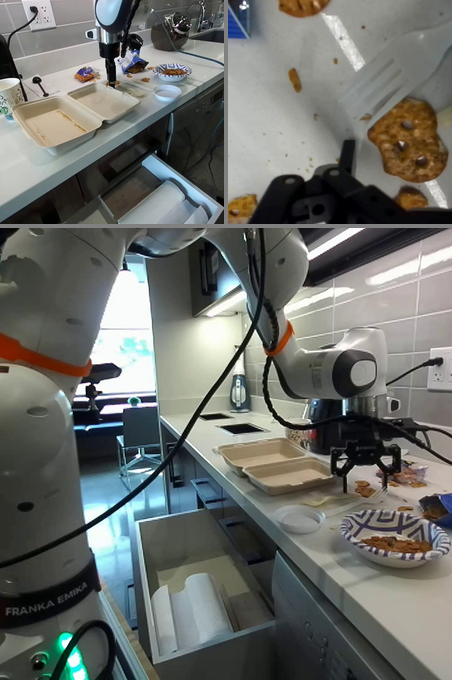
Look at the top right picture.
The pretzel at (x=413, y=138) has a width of 1.5 inches.
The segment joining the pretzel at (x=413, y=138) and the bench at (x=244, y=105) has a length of 4.1 inches.
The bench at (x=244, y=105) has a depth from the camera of 6.1 inches.
